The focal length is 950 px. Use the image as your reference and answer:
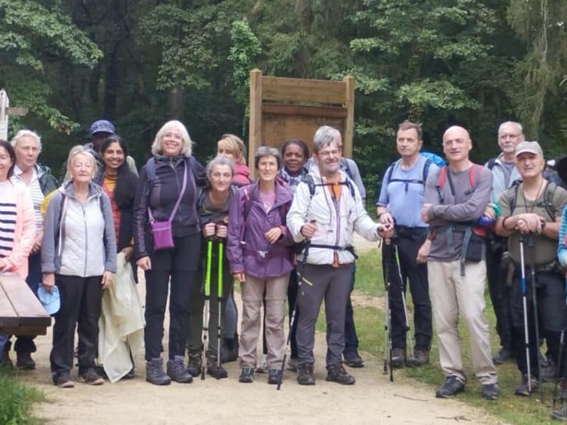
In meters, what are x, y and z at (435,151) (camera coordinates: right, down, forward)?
(5.17, -2.08, 32.24)

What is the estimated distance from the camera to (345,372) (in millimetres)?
7401

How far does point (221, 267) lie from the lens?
741 cm

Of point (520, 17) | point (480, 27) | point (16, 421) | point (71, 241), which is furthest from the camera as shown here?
point (480, 27)

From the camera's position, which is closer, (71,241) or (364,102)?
(71,241)

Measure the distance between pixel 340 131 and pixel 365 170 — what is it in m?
21.7

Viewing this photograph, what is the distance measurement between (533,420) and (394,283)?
2.06 metres

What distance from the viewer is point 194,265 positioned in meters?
7.23

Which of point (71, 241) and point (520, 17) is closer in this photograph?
point (71, 241)

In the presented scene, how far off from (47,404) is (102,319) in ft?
3.46

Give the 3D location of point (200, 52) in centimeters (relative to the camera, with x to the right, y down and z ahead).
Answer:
(-300, -576, 3420)

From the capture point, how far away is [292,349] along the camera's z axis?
8015 millimetres

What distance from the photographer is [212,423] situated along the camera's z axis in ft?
19.3

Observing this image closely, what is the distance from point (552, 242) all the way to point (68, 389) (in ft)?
11.9

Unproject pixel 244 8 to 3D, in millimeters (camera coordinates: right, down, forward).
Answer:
(-1389, -7240, 33691)

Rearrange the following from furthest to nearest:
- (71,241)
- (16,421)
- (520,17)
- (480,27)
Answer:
(480,27) > (520,17) > (71,241) > (16,421)

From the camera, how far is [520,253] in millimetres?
6859

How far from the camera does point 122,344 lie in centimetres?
727

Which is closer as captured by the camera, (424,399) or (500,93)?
(424,399)

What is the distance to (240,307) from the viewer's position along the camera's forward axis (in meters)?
11.0

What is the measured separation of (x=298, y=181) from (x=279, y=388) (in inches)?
66.4

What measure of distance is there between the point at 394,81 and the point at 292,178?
2306cm

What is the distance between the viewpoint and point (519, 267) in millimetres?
6906
